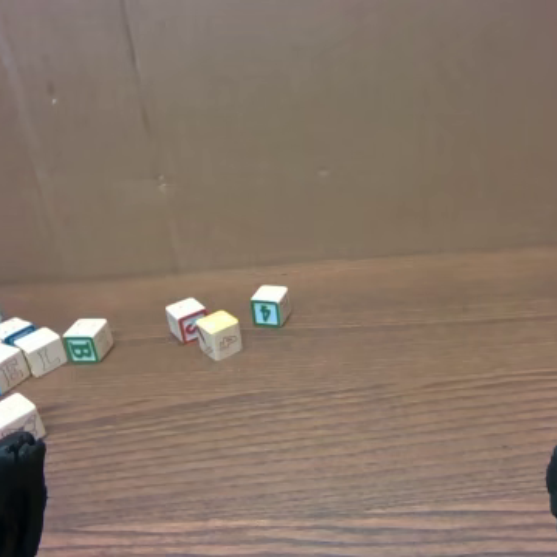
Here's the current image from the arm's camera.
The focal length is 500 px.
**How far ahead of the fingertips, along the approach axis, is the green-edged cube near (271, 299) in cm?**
It's 36.4 cm.

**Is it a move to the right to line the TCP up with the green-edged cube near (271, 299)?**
No.

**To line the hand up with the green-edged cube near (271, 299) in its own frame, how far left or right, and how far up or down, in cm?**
It's 4.0 cm left and 15.2 cm down.

